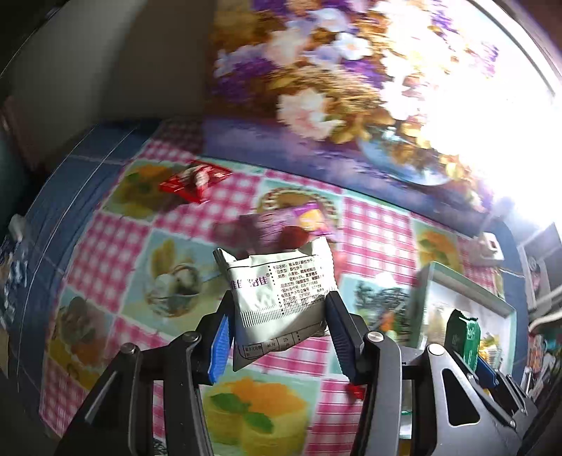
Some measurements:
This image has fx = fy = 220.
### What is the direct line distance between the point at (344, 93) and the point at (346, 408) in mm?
374 mm

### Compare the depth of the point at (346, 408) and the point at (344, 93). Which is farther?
The point at (344, 93)

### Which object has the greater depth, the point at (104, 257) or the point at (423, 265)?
The point at (423, 265)

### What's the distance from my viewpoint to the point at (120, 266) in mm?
221 mm

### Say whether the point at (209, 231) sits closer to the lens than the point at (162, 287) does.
No

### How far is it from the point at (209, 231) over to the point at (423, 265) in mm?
308 mm

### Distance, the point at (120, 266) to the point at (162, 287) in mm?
73 mm

